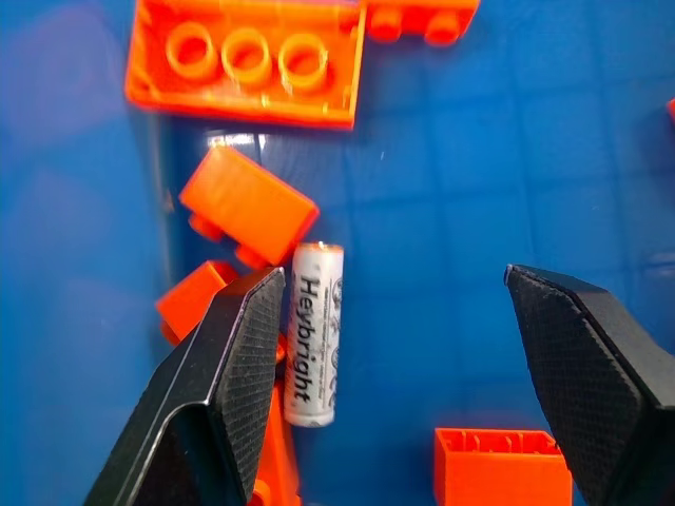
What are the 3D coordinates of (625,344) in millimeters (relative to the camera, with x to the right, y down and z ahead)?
(47, 15, 65)

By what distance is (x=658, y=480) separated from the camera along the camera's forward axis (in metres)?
0.06

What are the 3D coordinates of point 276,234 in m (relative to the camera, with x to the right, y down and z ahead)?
(-0.015, -0.005, 0.114)

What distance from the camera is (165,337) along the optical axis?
0.12 metres

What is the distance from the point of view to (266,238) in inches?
4.51

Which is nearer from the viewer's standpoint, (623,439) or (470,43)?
(623,439)

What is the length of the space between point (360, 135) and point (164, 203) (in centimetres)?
6.3

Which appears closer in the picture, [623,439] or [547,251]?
[623,439]

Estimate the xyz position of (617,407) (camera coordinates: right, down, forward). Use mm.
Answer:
(43, 23, 62)

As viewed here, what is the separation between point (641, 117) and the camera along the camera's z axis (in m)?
0.13

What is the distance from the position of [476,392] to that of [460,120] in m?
0.08

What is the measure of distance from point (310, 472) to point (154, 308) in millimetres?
70

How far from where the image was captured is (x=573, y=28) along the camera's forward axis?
0.13 m

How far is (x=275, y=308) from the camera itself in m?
0.09

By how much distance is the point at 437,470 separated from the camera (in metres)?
0.12

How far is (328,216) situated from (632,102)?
0.332 feet

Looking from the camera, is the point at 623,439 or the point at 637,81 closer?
the point at 623,439

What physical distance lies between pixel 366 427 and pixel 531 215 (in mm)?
84

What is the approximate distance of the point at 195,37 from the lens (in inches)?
4.37

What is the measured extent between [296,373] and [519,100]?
0.352 ft

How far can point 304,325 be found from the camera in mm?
117
